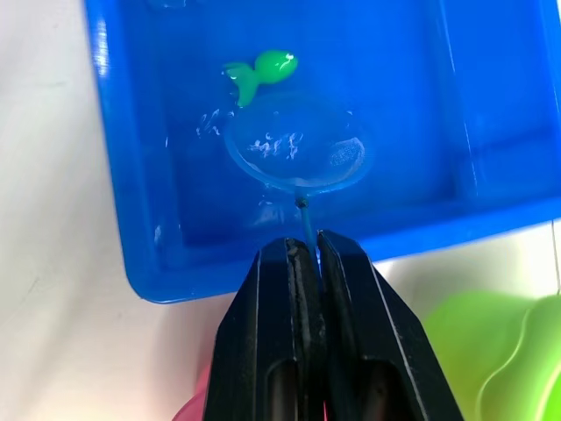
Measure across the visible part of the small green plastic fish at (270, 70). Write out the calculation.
Actual size ~ 3.6 cm
Endpoints: (236, 84), (297, 61)
Size in the image = sqrt((297 - 236)**2 + (84 - 61)**2) = 65 px
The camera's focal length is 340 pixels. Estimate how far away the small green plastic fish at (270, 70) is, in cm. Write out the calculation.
Distance = focal length * actual size / size in the image = 340 * 3.6 / 65 = 18.8 cm
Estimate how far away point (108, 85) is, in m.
0.113
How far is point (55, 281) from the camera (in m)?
0.185
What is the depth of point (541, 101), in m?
0.172
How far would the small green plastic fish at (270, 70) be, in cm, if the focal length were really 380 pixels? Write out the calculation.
Distance = focal length * actual size / size in the image = 380 * 3.6 / 65 = 21.0 cm
